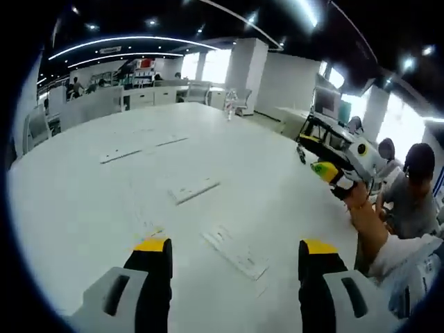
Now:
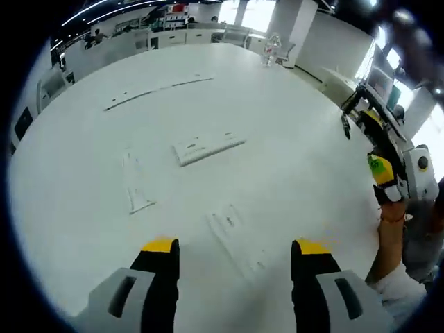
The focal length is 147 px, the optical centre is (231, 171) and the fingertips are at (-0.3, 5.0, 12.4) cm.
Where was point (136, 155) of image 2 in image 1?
[139, 198]
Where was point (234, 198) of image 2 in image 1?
[224, 221]
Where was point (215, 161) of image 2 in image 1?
[203, 199]
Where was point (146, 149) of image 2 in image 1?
[147, 194]
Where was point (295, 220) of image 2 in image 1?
[274, 230]
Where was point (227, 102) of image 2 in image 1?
[202, 156]
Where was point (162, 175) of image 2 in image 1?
[164, 211]
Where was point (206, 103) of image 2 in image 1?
[186, 159]
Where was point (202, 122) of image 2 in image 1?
[186, 173]
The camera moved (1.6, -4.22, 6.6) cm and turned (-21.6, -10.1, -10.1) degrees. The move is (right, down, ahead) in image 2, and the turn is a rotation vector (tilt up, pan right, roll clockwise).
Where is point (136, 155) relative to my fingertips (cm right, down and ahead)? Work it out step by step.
Same point in image 1: (139, 198)
Lens distortion: significant, but it mostly cancels in the depth
With the camera's turn undone = (139, 198) rotated by (21.6, 10.1, 10.1) degrees = (172, 129)
Disparity in x = 172 − 136 = 36 px
Pixels from centre = 172 − 231 = -59 px
Depth = (focal length × move right − pixels from centre × move ahead) ÷ disparity = (147 × 1.6 − (-59) × 6.6) ÷ 36 = (235.2 − (-389.4)) ÷ 36 = 624.6 ÷ 36 = 17.4 cm
Right of the camera ≈ -13.5 cm
Down from the camera ≈ -2.2 cm
From the fingertips = (right, down, depth) − fingertips = (-13.5, -2.2, 17.4) − (-0.3, 5.0, 12.4) = (-13.2, -7.2, 5.0) cm
Would closing now pinch that exact spot? no
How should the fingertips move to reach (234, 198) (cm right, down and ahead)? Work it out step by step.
Same point in image 1: (224, 221)
Lens distortion: small
With the camera's turn undone = (224, 221) rotated by (21.6, 10.1, 10.1) degrees = (246, 164)
Disparity in y = 164 − 198 = -34 px
Pixels from centre = 164 − 171 = -7 px
Depth = (focal length × move down − pixels from centre × move ahead) ÷ disparity = (147 × (-4.22) − (-7) × 6.6) ÷ (-34) = (-620.34 − (-46.2)) ÷ (-34) = -574.14 ÷ (-34) = 16.9 cm
Right of the camera = (x − centre x) × depth ÷ focal length = (234 − 231) × 16.9 ÷ 147 = 0.3 cm
Down from the camera = (y − centre y) × depth ÷ focal length = (198 − 171) × 16.9 ÷ 147 = 3.1 cm
From the fingertips = (right, down, depth) − fingertips = (0.3, 3.1, 16.9) − (-0.3, 5.0, 12.4) = (0.6, -1.9, 4.5) cm
Would closing now pinch that exact spot? no
